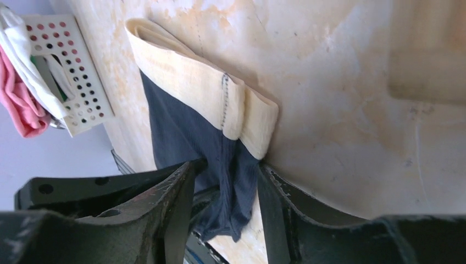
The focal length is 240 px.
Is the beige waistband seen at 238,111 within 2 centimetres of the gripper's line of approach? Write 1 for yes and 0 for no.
0
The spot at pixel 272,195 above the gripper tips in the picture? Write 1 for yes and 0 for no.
0.
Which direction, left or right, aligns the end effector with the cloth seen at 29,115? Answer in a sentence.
Relative to my fingers, the cloth seen at 29,115 is on my left.
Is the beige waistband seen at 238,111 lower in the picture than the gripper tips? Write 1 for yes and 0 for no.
0.
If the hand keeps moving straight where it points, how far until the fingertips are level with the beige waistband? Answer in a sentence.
Counting only the direction the gripper points, the beige waistband is ahead of the jaw tips by 1.1 centimetres.
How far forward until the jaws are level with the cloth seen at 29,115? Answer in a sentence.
Measured along the approach axis, the fingertips are short of the cloth seen at 29,115 by 19.4 centimetres.
